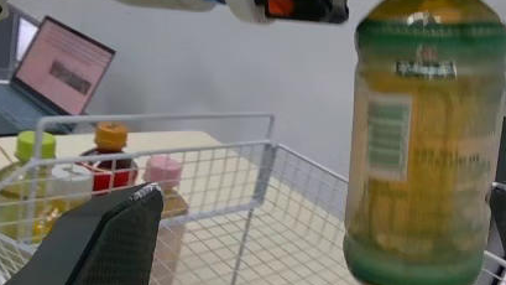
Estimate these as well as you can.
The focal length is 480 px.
Is the breadth of the white cap smaller than 15 mm?
(A) Yes (B) No
(B) No

